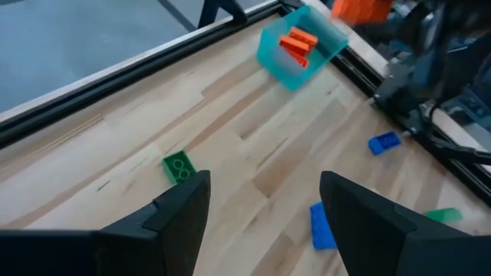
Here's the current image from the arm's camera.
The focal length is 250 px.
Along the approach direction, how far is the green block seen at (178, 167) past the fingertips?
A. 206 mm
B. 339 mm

A

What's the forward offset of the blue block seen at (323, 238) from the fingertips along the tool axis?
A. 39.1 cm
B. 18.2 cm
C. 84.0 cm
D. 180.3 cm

B

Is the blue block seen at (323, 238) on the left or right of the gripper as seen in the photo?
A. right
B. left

A

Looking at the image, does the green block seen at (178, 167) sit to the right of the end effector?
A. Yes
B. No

B

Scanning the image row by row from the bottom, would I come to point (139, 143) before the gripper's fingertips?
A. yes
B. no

B

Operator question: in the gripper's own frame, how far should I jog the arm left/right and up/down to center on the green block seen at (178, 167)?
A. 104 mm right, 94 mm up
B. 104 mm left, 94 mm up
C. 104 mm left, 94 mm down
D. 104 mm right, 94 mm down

C

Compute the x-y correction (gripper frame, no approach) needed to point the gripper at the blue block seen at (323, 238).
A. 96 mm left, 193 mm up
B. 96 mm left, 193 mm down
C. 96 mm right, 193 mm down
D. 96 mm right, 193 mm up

C

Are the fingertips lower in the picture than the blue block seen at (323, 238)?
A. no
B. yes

A

